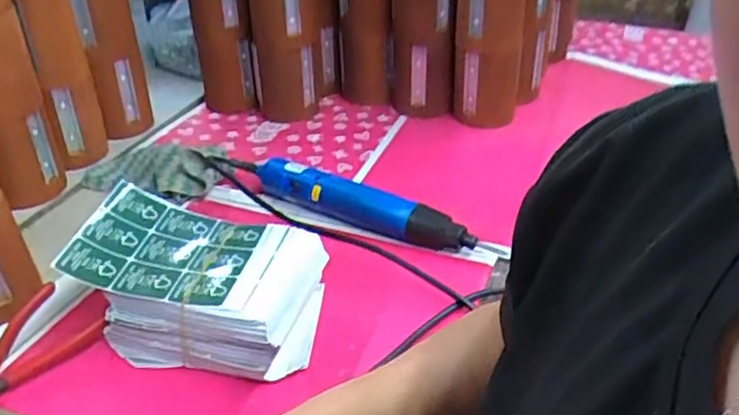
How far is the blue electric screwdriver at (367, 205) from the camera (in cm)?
65.6
